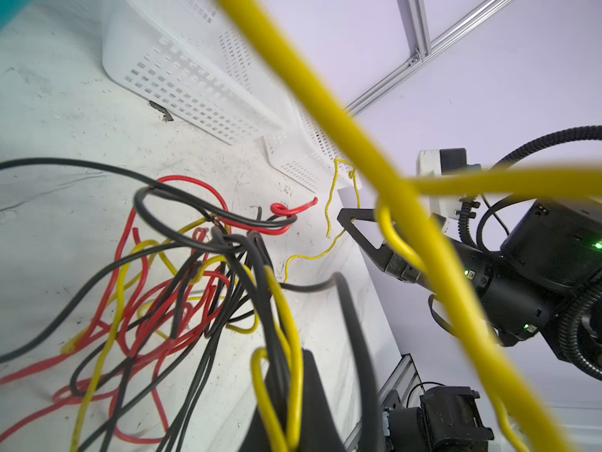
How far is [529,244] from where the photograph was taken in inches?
8.63

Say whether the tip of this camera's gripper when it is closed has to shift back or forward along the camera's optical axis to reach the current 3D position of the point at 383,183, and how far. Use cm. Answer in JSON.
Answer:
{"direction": "back", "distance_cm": 4.3}

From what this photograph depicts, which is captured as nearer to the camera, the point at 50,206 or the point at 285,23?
the point at 50,206

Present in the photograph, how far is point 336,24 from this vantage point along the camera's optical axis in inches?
24.22

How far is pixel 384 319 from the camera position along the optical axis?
673 millimetres

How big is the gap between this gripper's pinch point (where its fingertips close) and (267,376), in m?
0.021

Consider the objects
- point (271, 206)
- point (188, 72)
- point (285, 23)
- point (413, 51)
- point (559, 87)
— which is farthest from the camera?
point (413, 51)

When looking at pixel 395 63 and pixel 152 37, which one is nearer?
pixel 152 37

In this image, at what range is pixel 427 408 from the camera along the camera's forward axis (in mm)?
392

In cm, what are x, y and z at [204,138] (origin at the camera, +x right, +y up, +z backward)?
(-14.2, 11.9, -36.4)

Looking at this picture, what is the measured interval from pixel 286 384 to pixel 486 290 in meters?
0.245

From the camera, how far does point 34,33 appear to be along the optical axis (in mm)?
222

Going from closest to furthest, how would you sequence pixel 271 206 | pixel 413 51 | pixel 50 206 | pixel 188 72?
pixel 50 206, pixel 188 72, pixel 271 206, pixel 413 51

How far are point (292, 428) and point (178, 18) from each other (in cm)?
56.7

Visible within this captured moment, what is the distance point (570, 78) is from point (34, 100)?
96.5 cm

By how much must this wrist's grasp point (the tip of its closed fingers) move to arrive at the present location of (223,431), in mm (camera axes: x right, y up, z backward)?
(-65, -118, -128)

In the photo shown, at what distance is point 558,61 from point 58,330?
99.5 centimetres

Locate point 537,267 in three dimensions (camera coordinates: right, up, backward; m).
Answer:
(0.195, -0.032, -0.217)

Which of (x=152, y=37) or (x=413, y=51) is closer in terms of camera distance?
(x=152, y=37)

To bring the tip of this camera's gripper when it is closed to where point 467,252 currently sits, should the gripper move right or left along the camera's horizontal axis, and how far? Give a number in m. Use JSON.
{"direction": "right", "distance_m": 0.168}

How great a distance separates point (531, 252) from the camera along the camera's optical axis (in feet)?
0.716

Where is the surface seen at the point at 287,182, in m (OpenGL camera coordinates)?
(-0.030, 0.087, -0.533)

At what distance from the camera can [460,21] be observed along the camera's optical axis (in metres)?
0.712

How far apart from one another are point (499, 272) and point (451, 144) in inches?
23.32

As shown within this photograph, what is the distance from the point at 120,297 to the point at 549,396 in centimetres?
85.4

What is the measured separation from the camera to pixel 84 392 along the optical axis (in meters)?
0.160

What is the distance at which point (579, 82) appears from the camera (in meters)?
0.598
